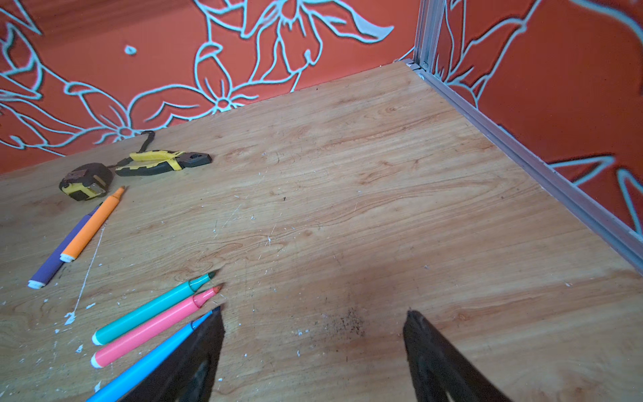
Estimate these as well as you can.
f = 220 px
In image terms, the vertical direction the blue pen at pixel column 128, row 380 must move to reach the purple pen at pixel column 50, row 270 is up.
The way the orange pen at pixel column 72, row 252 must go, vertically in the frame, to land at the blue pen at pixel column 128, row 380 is down.
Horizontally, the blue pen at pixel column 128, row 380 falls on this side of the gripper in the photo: left
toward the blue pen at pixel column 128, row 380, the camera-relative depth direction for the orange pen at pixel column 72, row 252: closer
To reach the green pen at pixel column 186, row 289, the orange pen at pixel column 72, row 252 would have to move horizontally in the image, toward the right.
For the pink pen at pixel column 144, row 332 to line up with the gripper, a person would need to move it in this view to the right.
